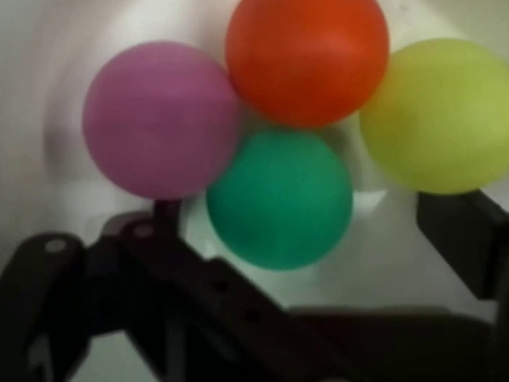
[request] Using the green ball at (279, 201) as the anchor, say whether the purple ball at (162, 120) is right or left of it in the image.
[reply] left
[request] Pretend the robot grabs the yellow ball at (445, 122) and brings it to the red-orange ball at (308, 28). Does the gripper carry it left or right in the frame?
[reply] left
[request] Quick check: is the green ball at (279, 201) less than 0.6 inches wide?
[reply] no
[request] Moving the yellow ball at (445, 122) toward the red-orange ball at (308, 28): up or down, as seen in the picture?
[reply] up
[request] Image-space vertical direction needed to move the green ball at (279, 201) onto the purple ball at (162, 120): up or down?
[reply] up
